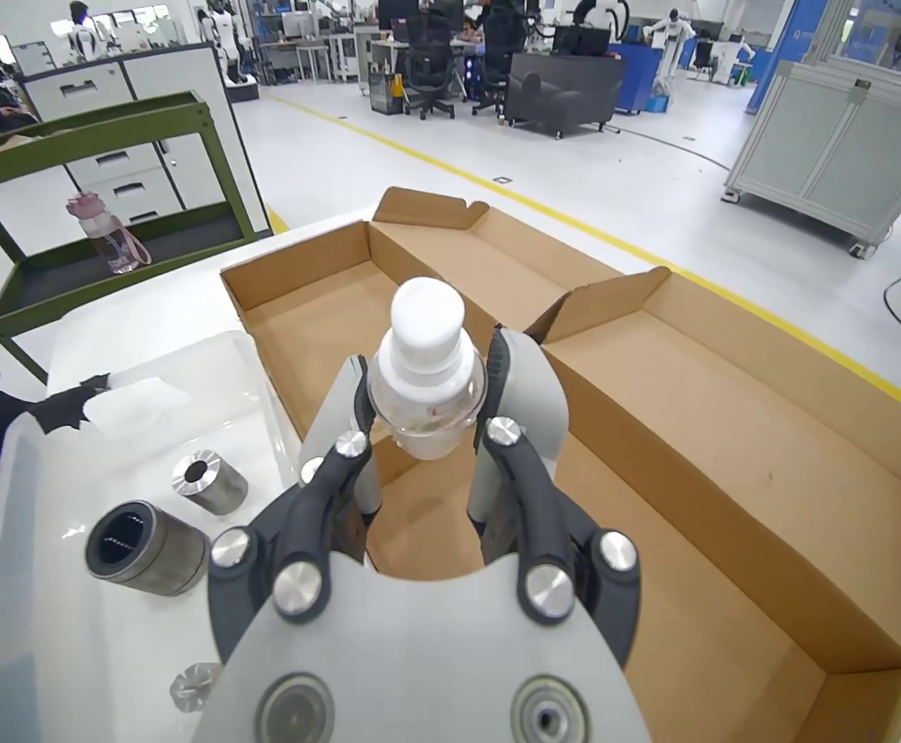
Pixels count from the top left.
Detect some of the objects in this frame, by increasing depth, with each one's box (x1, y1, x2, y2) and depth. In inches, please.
small faceted metal part: [272, 561, 322, 617], 2.2 in
small faceted metal part: [526, 564, 575, 619], 2.2 in
small faceted metal part: [211, 528, 250, 568], 2.6 in
small faceted metal part: [600, 531, 637, 572], 2.6 in
small faceted metal part: [335, 431, 367, 459], 3.5 in
small faceted metal part: [487, 417, 522, 446], 3.6 in
small faceted metal part: [170, 663, 222, 713], 6.6 in
metal cylindrical bearing: [85, 501, 210, 597], 7.9 in
brown cardboard box: [223, 189, 901, 743], 9.0 in
metal cylindrical bearing: [172, 450, 248, 515], 10.5 in
pink water bottle: [66, 192, 151, 274], 33.1 in
white drawer cabinet: [68, 144, 162, 190], 48.9 in
white drawer cabinet: [90, 167, 182, 225], 55.3 in
black office chair: [472, 9, 527, 115], 126.3 in
black office chair: [404, 13, 455, 120], 132.1 in
black office chair: [693, 39, 717, 82], 188.3 in

